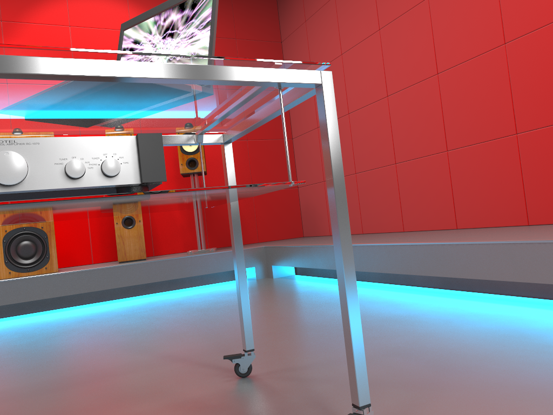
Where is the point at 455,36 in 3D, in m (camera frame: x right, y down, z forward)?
(1.09, -1.04, 2.92)

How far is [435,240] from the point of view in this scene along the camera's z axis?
2251mm

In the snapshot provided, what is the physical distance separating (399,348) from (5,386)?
1224 mm

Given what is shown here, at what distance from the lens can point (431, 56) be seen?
3.10 m

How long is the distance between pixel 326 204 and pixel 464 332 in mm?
2886

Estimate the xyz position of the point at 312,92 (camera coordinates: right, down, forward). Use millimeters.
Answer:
(69, -218, 910)

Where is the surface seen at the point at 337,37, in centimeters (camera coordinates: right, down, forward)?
(51, -143, 401)

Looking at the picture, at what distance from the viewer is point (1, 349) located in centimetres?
209

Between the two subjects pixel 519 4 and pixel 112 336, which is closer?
pixel 112 336

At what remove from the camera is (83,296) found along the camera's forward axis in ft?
11.0

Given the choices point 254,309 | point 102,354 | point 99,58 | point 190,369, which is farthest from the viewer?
point 254,309

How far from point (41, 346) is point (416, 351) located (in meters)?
1.58

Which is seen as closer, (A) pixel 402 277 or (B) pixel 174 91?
(B) pixel 174 91

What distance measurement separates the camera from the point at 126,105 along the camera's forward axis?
98 cm

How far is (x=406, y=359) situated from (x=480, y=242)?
785 mm

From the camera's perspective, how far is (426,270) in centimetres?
218

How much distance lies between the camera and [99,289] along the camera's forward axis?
3.21 meters

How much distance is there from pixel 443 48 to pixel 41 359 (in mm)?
2768

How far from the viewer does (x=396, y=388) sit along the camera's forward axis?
1111 millimetres

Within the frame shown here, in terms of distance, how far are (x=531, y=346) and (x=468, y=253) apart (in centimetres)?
68

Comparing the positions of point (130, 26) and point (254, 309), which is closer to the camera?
point (130, 26)

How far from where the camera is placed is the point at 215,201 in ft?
3.53

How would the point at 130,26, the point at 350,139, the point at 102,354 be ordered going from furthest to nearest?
the point at 350,139
the point at 102,354
the point at 130,26
